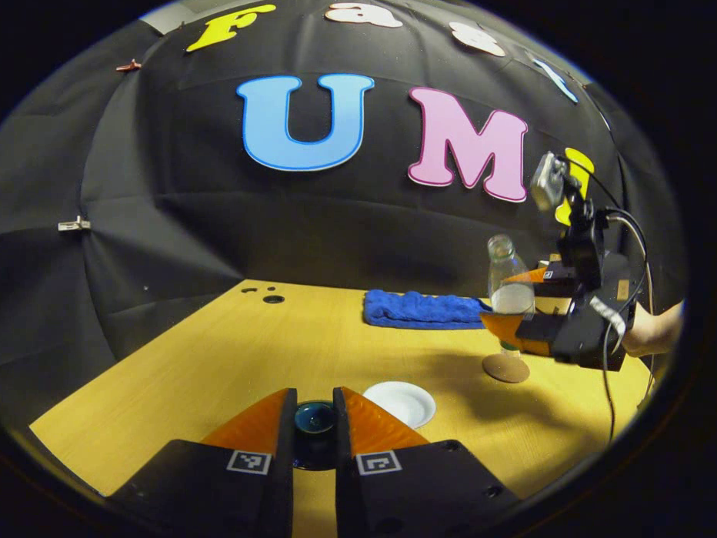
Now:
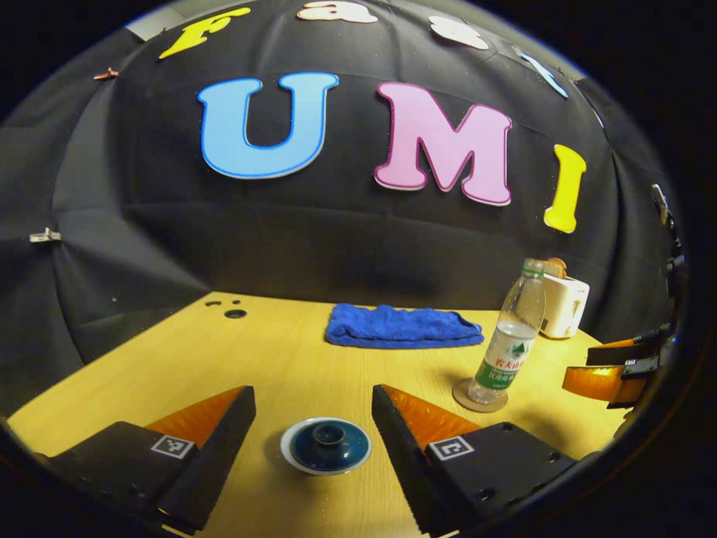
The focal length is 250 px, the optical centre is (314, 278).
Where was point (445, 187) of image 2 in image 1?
[469, 184]
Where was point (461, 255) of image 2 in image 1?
[481, 246]
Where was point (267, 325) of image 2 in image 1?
[306, 310]
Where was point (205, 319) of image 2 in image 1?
[244, 304]
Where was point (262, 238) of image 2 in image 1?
[301, 227]
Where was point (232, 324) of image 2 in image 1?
[273, 309]
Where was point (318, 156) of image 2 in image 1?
[357, 153]
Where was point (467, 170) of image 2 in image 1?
[488, 170]
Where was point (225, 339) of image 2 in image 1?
[269, 322]
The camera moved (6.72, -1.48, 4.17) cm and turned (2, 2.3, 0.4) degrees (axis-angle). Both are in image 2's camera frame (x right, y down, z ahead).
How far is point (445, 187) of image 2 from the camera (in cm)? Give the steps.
Match in image 1: (469, 184)
Lens distortion: too large to triangulate
Depth ≈ 48.2 cm
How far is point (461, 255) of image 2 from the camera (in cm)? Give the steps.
Match in image 1: (481, 246)
Lens distortion: too large to triangulate
Depth ≈ 55.6 cm
